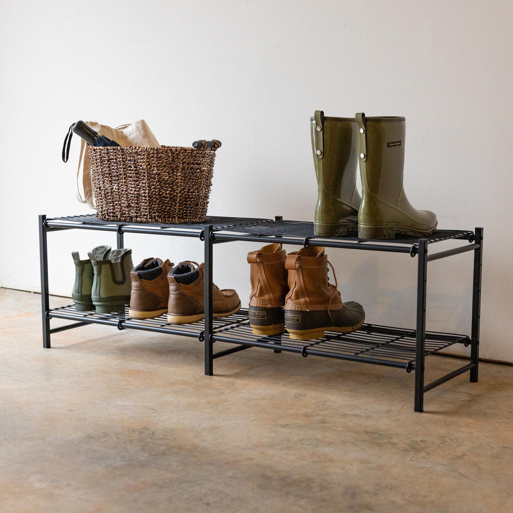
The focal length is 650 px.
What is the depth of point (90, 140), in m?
2.44
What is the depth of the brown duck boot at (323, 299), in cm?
214.6
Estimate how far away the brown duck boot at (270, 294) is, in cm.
223.2
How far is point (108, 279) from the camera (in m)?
2.55
